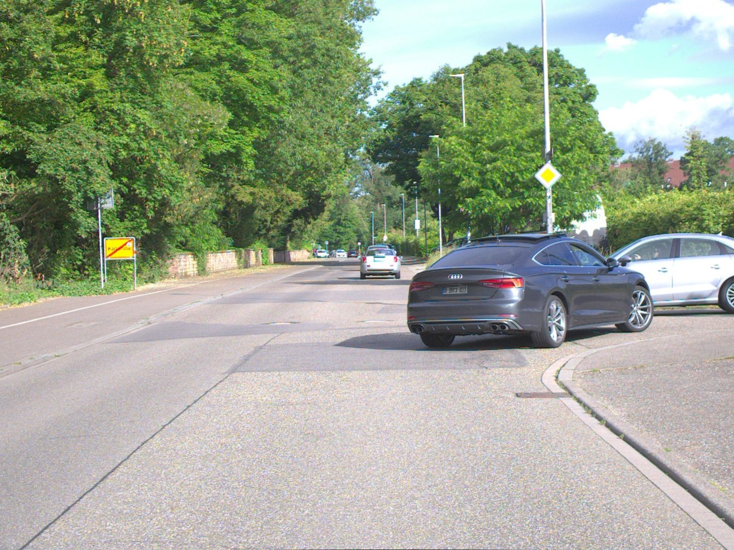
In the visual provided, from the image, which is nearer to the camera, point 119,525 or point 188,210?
point 119,525

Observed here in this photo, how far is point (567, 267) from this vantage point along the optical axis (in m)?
19.6

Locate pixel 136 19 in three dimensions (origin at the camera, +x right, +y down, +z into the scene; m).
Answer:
(-7.63, -8.44, 52.25)

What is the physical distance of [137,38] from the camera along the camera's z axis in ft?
171

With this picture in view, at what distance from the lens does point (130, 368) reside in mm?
19746

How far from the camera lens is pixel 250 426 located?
41.8 ft

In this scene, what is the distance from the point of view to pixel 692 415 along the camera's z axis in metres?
12.9

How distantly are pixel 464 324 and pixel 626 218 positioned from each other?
138ft

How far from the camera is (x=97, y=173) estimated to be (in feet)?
150

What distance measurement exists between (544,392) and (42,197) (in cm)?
3556

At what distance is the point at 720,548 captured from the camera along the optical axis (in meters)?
7.65

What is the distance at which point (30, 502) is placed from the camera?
31.0ft

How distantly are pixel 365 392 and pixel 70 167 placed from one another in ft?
104

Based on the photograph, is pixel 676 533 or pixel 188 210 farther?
pixel 188 210

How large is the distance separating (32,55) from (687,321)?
96.4ft

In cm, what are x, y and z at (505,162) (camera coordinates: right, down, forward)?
(457, -371, 5179)

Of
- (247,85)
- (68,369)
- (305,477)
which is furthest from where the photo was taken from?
(247,85)

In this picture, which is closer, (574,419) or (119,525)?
(119,525)

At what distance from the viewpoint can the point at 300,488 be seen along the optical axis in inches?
379

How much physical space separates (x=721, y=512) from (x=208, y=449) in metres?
4.20

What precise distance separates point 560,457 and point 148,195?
49.2 m

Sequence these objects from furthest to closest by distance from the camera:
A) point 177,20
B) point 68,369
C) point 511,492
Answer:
point 177,20
point 68,369
point 511,492

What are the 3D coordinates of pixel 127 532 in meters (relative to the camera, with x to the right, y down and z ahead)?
(-1.25, 1.34, 8.24)
